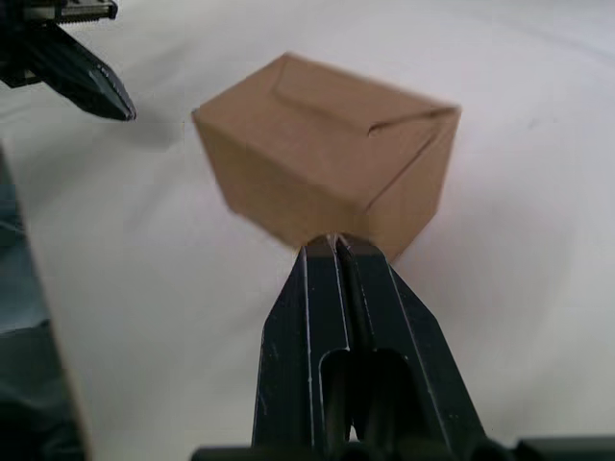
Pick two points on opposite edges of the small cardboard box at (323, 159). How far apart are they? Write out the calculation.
True size ≈ 12.3 cm
Endpoints: (193, 118), (438, 196)
Apparent size = √((438 − 193)² + (196 − 118)²) = 257 px
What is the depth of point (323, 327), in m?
0.062
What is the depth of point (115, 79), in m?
0.220
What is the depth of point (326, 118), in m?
0.165
